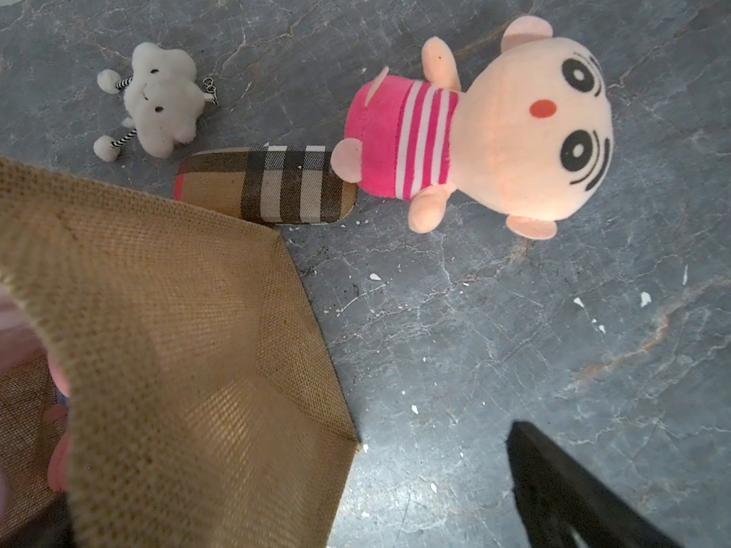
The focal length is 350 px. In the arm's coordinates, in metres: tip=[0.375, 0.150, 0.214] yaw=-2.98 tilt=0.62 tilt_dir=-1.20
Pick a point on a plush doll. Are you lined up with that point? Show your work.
Plush doll: pixel (513, 141)
Going straight down, the gripper lands at: (381, 339)
Error right in the picture ≈ 0.085 m
Error up in the picture ≈ 0.123 m
Picture right, in the arm's axes = (cos(yaw), sin(yaw)) = (cos(-2.98), sin(-2.98)) = (-0.987, -0.161)
Picture up, in the arm's axes = (-sin(yaw), cos(yaw)) = (0.161, -0.987)
Move = error right * picture right + error up * picture up = 0.085 * (-0.987, -0.161) + 0.123 * (0.161, -0.987) = (-0.064, -0.135) m
Target = tip + move = (0.375, 0.150) + (-0.064, -0.135) = (0.311, 0.015) m
Distance to move = sqrt((-0.064)^2 + (-0.135)^2) = 0.149 m
Lined up (within 0.02 m)? 0.149 >= 0.02, so no
